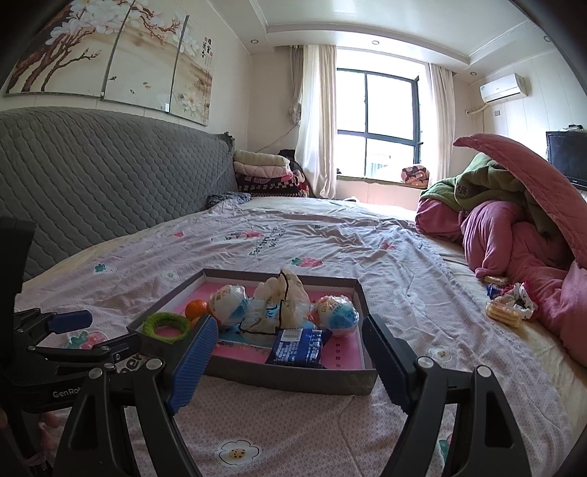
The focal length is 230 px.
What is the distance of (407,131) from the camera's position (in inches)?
114.85

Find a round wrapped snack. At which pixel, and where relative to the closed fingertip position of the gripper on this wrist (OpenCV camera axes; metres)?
(338, 316), offset (0.054, 0.034, 0.129)

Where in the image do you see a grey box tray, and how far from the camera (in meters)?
[286,378], 0.196 meters

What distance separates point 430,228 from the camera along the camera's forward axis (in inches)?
32.55

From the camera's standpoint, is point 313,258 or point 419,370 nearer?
point 419,370

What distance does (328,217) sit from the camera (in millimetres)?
948

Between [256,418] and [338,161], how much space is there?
11.698 ft

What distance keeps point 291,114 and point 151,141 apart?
7.034ft

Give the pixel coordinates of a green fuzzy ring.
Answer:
(167, 325)

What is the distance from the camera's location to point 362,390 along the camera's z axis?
190 millimetres

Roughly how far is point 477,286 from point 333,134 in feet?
8.586

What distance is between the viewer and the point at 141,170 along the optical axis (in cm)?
81.5

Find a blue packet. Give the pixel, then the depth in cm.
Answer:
[299,347], 22.1 cm

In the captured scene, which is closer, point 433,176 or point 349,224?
point 349,224

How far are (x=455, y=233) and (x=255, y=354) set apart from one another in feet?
2.885

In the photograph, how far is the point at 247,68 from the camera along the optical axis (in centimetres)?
220.8

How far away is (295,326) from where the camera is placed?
26.6 centimetres

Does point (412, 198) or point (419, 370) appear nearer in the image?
point (419, 370)

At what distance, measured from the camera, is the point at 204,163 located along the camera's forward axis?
1382 millimetres

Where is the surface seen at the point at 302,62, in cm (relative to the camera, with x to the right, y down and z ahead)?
(14.9, -261.5, 219.8)

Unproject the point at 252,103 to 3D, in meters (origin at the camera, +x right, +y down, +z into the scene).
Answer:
(-0.525, -2.075, 2.503)
